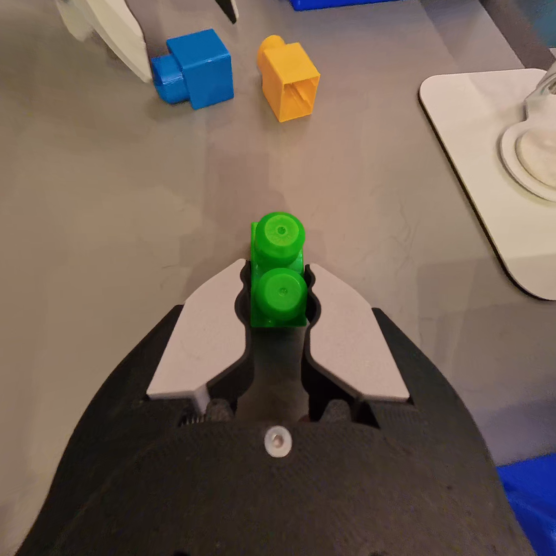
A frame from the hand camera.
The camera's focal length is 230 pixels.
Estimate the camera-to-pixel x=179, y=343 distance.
Depth: 77 millimetres.
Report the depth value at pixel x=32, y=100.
It's roughly 184 millimetres from the lens.
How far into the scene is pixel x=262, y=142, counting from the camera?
Looks like 192 millimetres.
